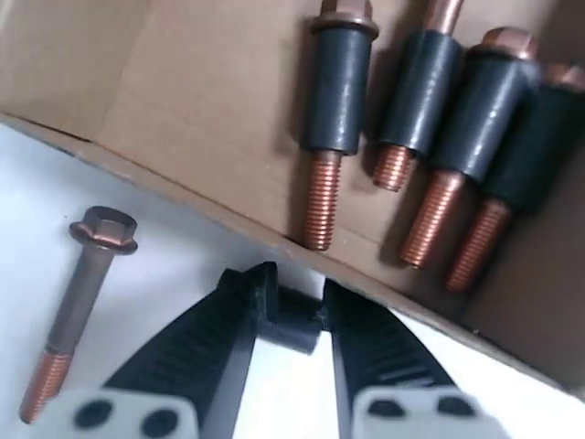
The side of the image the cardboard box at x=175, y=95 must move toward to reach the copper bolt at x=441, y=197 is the right.
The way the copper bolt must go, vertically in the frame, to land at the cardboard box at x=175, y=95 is up.
